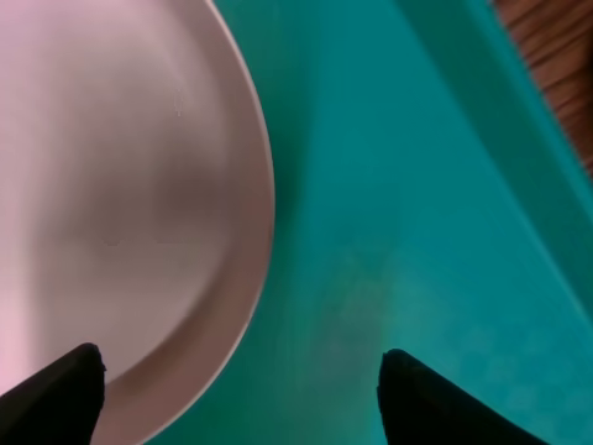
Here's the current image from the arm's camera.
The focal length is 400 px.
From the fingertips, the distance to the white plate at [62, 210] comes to 3 in.
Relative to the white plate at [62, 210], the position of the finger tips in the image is lower.
